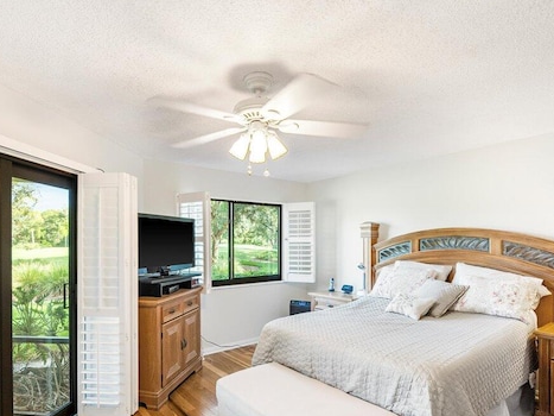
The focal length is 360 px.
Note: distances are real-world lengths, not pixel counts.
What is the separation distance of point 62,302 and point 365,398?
234 centimetres

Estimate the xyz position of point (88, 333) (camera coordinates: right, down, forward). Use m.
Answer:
(-1.52, 1.01, 2.75)

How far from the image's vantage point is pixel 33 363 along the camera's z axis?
2.44 meters

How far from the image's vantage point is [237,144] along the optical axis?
7.18ft

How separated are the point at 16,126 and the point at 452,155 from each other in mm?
4064

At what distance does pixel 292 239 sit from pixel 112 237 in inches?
119

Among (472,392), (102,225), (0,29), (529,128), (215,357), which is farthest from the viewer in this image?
(215,357)

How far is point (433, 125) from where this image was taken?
305 cm

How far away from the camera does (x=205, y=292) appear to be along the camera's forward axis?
397 cm

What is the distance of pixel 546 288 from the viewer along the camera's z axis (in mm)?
3301

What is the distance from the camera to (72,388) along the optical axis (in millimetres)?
2767

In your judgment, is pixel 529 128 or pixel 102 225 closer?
pixel 102 225

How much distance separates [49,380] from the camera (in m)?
2.59

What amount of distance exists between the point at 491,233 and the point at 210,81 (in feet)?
10.3

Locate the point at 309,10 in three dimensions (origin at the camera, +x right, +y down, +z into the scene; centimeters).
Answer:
(12, -79, 143)

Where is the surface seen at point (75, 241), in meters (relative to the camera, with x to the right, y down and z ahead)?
(-1.66, 0.28, 2.80)

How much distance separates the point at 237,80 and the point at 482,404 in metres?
2.38

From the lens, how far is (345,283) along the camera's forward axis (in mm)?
5142

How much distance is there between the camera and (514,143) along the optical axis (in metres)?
3.61

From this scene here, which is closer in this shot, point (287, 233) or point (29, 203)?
point (29, 203)

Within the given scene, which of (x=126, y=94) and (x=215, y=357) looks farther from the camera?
(x=215, y=357)

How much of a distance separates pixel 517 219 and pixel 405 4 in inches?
116

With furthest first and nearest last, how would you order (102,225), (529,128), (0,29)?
1. (529,128)
2. (102,225)
3. (0,29)
